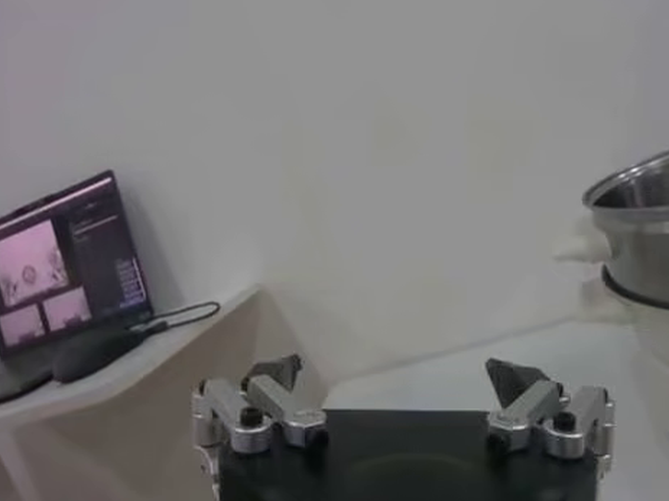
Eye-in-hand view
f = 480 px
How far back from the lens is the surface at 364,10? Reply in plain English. The range from the camera to the surface at 364,10 is 66.7 centimetres.
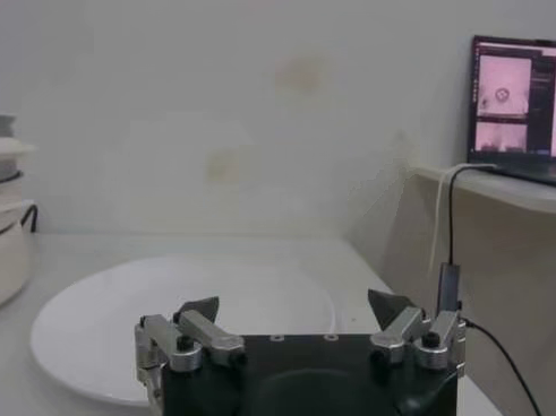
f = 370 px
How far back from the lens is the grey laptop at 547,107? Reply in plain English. The range from the camera to the grey laptop at 547,107 is 78.0 centimetres.
